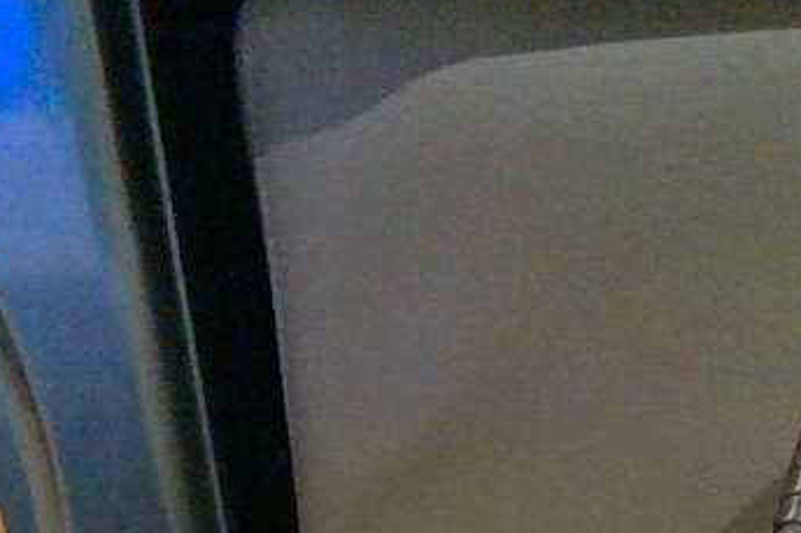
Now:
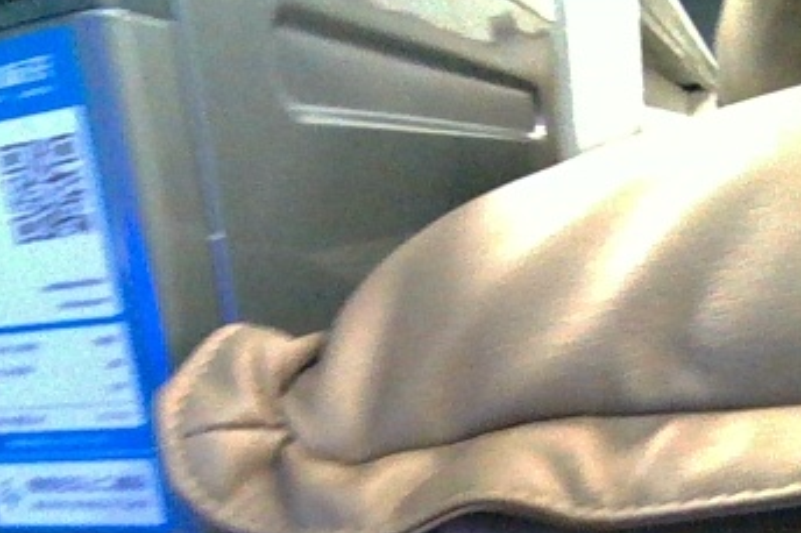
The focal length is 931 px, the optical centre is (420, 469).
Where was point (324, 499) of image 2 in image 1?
out of view
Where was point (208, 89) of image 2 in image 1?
out of view
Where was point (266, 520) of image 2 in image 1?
out of view
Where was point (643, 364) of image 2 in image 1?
out of view
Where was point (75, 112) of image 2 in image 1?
out of view
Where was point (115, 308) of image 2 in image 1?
out of view
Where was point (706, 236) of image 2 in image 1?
out of view
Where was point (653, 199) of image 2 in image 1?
out of view
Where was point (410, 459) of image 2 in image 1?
out of view
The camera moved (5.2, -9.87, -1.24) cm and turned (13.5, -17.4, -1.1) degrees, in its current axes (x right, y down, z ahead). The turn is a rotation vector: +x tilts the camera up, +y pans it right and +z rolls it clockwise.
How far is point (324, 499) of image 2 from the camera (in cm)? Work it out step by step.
In image 1: out of view, so can't triangulate
Depth ~ 23.4 cm
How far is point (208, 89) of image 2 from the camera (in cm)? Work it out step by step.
In image 1: out of view, so can't triangulate
Depth ~ 27.2 cm
